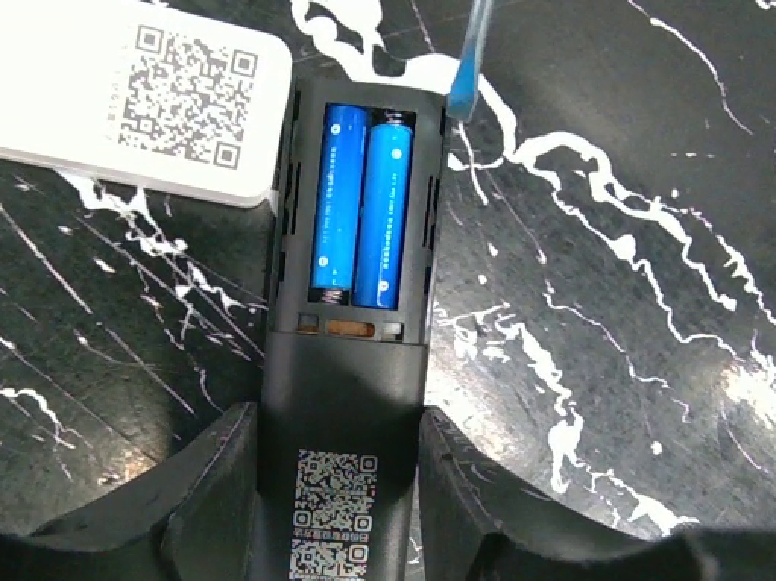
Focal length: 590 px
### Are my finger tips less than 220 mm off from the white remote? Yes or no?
yes

